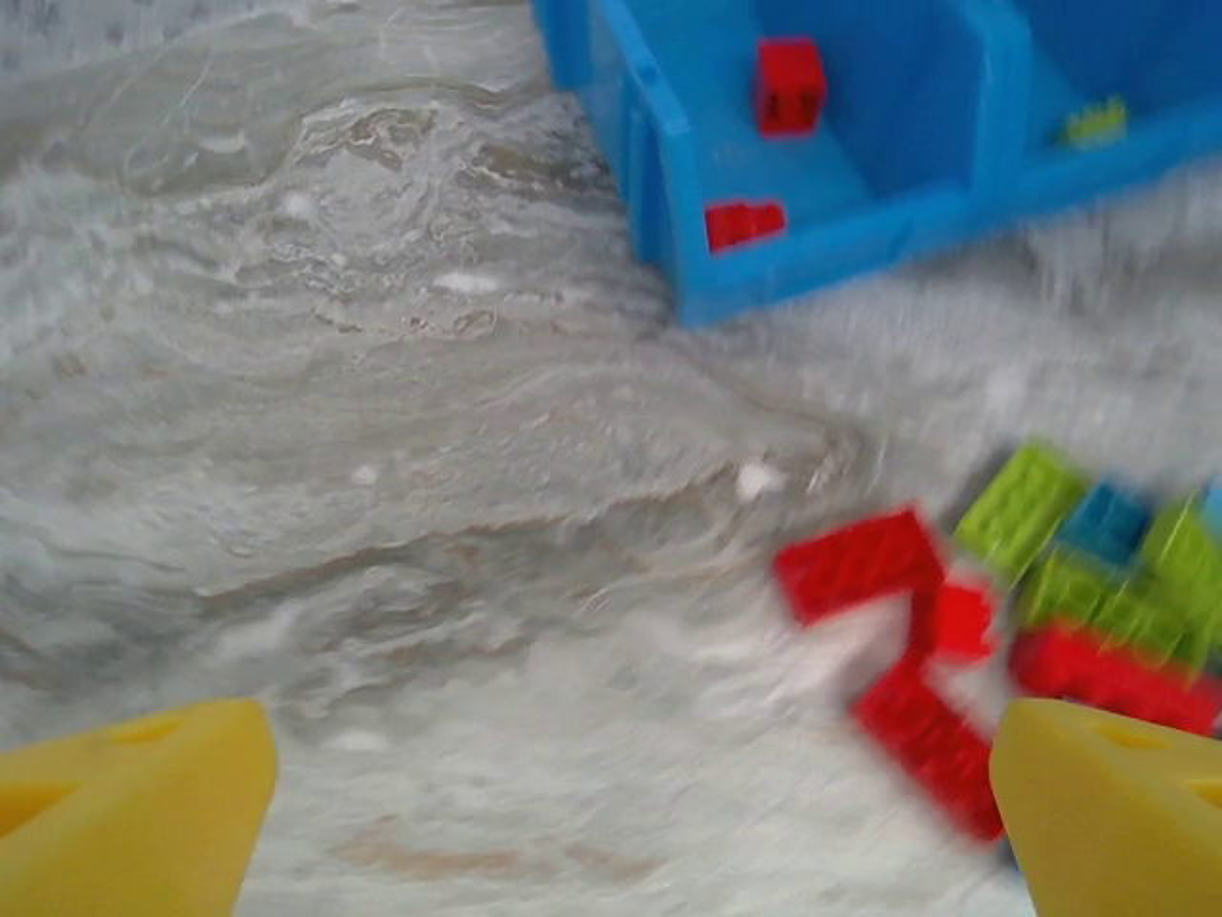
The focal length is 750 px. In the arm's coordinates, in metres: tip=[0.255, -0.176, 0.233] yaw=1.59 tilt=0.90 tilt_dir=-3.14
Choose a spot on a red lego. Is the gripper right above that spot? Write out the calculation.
Red lego: pixel (791, 85)
Spot straight below the gripper: (622, 799)
Error right in the picture ≈ 0.090 m
Error up in the picture ≈ 0.345 m
Picture right, in the arm's axes = (cos(yaw), sin(yaw)) = (cos(1.59), sin(1.59)) = (-0.019, 1.000)
Picture up, in the arm's axes = (-sin(yaw), cos(yaw)) = (-1.000, -0.019)
Move = error right × picture right + error up × picture up = 0.090 × (-0.019, 1.000) + 0.345 × (-1.000, -0.019) = (-0.347, 0.083) m
Target = tip + move = (0.255, -0.176) + (-0.347, 0.083) = (-0.092, -0.093) m
Distance to move = √((-0.347)² + 0.083²) = 0.357 m
Lined up (within 0.02 m)? 0.357 ≥ 0.02, so no
